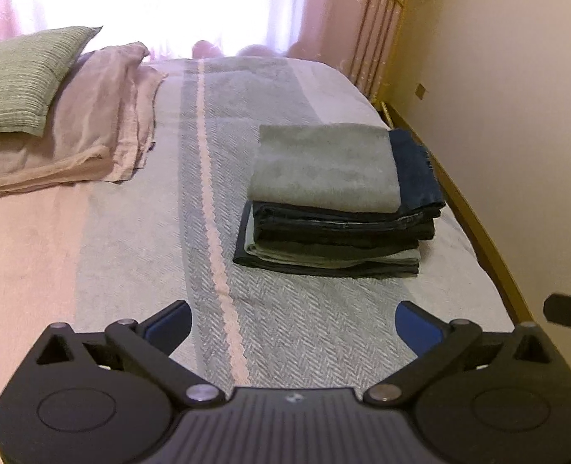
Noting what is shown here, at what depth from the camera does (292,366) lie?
0.425 m

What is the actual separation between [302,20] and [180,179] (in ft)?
4.510

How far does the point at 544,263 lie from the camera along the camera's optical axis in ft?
3.321

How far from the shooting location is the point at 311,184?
0.444 meters

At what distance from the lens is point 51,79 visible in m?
0.519

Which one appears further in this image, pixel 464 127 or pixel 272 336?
pixel 464 127

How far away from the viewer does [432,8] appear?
4.339 ft

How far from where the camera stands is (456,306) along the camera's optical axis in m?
0.515

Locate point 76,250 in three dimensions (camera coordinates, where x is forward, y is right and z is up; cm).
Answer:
(51.6, -41.5, -3.7)

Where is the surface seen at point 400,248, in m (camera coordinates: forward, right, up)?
(0.510, 0.197, -0.029)

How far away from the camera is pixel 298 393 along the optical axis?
0.064 m

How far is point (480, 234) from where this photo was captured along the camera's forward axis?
1.405 m

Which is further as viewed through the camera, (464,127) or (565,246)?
(464,127)

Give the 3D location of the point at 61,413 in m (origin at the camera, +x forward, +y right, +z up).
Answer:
(0.045, -0.049, -0.039)

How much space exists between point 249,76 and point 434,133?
1236 millimetres

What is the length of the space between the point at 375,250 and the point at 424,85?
5.320 feet

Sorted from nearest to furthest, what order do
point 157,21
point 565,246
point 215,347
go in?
point 215,347, point 565,246, point 157,21

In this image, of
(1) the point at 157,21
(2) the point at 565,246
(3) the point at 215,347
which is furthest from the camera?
(1) the point at 157,21

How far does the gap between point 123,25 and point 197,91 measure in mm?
913

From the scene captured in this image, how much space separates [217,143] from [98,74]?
37.4cm

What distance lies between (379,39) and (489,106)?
0.777 m

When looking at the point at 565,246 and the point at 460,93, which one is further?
the point at 460,93

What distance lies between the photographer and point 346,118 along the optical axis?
841mm
